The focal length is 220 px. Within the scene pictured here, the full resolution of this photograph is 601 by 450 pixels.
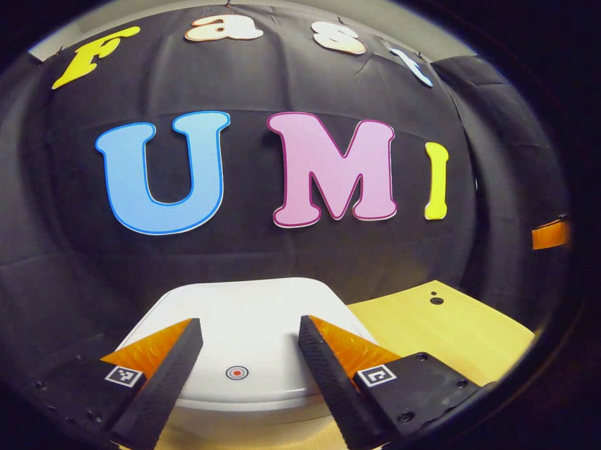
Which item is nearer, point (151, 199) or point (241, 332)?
point (241, 332)

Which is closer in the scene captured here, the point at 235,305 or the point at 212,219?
the point at 235,305

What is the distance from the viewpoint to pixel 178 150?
378 millimetres

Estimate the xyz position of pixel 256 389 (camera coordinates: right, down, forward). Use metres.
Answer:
(-0.018, 0.111, 0.089)

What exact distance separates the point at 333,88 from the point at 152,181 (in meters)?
0.528

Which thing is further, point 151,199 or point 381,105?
point 381,105

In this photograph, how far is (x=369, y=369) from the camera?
0.231ft

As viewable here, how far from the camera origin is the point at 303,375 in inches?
4.11

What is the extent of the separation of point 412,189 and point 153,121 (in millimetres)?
721

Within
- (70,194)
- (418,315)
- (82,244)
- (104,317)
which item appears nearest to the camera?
(70,194)

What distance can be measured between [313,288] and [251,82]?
520mm

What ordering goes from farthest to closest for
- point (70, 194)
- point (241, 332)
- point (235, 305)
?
point (70, 194) → point (235, 305) → point (241, 332)

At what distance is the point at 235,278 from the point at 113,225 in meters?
0.344

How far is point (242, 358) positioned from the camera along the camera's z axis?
11.8 centimetres

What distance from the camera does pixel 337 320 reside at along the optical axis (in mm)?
178

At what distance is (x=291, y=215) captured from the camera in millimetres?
493

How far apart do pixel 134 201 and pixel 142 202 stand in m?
0.021

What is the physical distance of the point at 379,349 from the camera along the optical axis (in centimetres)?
9.2

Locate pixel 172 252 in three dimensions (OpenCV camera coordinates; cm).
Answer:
(-29.8, 7.4, 42.8)

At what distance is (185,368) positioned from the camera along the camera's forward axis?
0.267ft

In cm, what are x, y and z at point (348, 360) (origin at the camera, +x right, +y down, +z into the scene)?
(2.9, 7.5, 8.4)

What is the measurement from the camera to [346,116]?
48.2 centimetres

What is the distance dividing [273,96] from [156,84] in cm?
29.7
